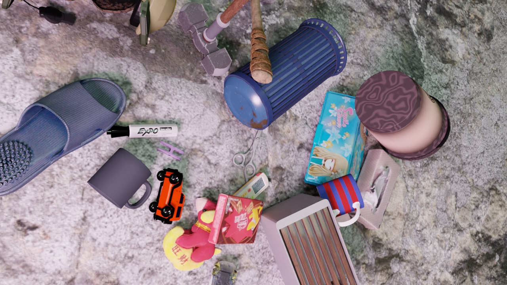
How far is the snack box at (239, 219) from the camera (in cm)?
69.8
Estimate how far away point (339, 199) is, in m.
0.705
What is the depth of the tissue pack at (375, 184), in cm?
88.3
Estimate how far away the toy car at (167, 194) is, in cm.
66.4
